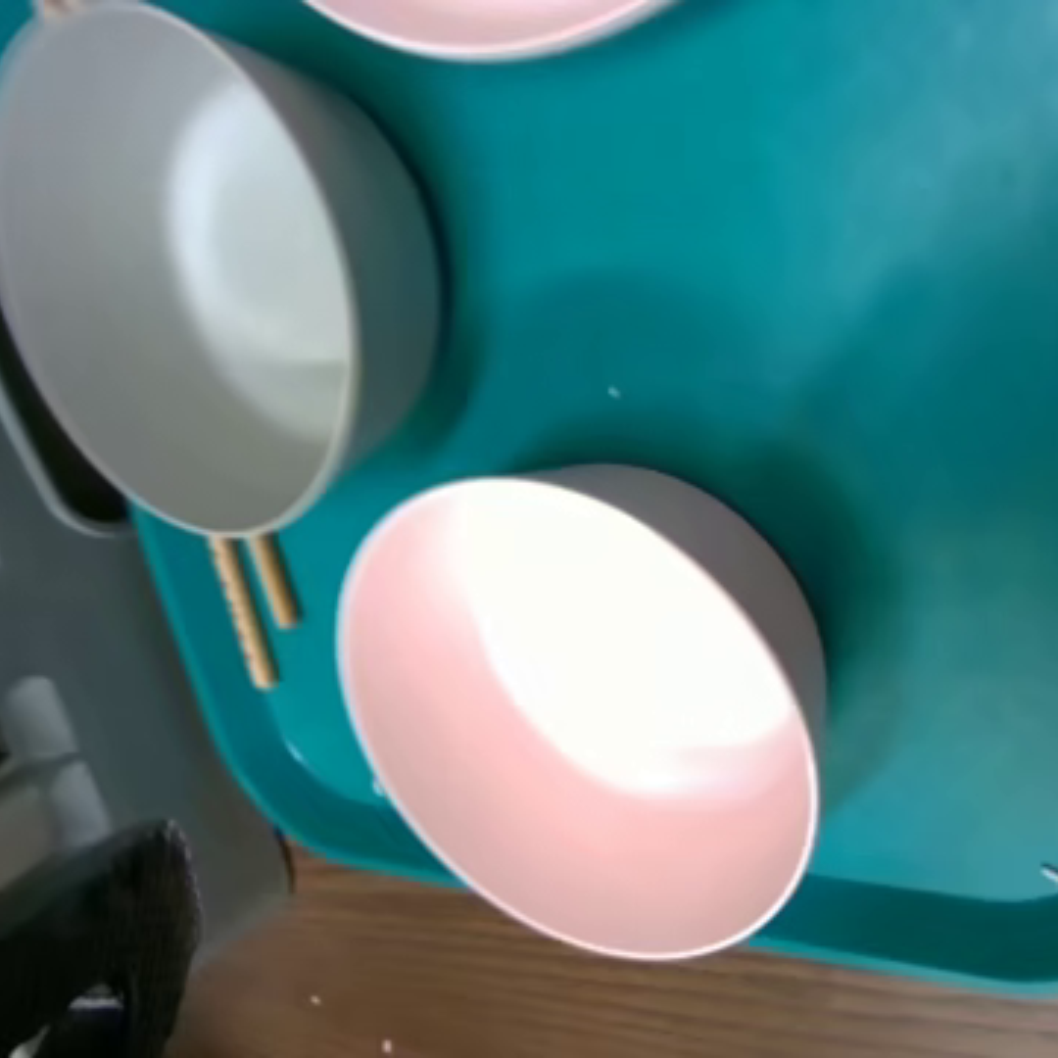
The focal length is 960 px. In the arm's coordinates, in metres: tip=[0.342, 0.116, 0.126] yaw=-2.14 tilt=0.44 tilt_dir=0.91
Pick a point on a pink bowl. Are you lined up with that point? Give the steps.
Pink bowl: at (580, 650)
Going straight down, the gripper lands at: (909, 483)
Offset right in the picture ≈ -0.080 m
Offset up in the picture ≈ -0.060 m
Picture right, in the arm's axes = (cos(yaw), sin(yaw)) = (cos(-2.14), sin(-2.14)) = (-0.539, -0.842)
Picture up, in the arm's axes = (-sin(yaw), cos(yaw)) = (0.842, -0.539)
Move = offset right · picture right + offset up · picture up = -0.080 · (-0.539, -0.842) + (-0.060) · (0.842, -0.539) = (-0.007, 0.100) m
Target = tip + move = (0.342, 0.116) + (-0.007, 0.100) = (0.335, 0.216) m
Distance to move = √((-0.007)² + 0.100²) = 0.100 m
Lined up (within 0.02 m)? 0.100 ≥ 0.02, so no
